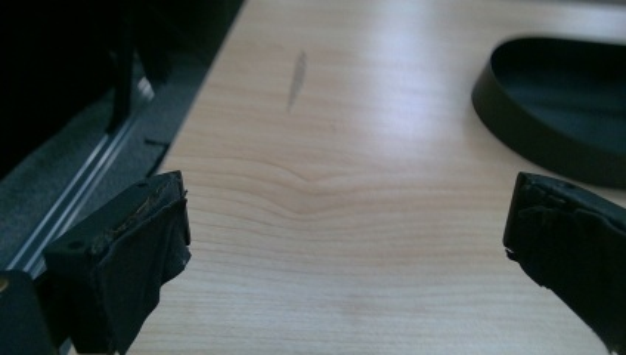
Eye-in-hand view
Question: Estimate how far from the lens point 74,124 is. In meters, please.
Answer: About 1.12 m.

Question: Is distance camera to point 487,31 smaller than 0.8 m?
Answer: yes

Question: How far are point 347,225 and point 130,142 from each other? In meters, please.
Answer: 1.16 m

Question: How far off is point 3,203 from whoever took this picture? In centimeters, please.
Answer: Roughly 93 cm from the viewpoint.

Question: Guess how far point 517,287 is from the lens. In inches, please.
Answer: About 6 in.

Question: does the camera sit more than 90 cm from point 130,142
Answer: yes

